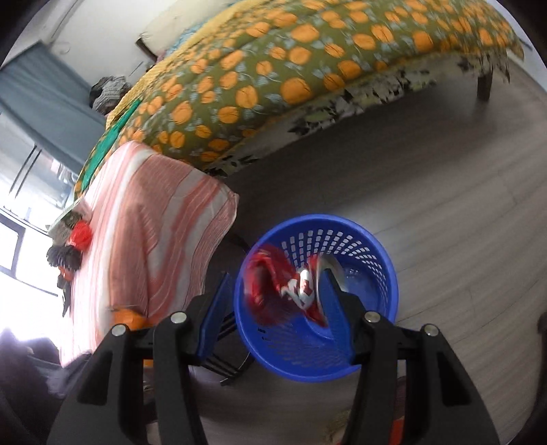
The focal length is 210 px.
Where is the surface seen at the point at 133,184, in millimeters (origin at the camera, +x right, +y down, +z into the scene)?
(-195, -58, 240)

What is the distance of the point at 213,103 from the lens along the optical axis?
34.6 cm

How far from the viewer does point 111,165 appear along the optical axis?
0.374 metres

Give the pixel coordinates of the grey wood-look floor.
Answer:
(462, 192)

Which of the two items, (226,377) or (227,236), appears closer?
(226,377)

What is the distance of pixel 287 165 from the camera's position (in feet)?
2.373

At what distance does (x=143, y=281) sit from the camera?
0.221 m

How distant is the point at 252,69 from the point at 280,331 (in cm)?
51.0

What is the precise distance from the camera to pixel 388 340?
60mm

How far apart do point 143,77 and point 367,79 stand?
1.164 m

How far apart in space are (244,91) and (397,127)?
0.532 metres

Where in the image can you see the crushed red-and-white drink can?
[291, 288]

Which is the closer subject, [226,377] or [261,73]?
[261,73]

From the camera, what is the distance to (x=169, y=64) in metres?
0.664

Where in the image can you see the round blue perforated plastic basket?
[362, 246]

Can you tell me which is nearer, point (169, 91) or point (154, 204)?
point (154, 204)

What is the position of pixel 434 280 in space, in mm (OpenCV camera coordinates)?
(389, 129, 387)

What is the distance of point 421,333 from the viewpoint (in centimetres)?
6.3

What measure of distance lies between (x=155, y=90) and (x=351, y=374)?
2.906ft

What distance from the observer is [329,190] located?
61.1 cm
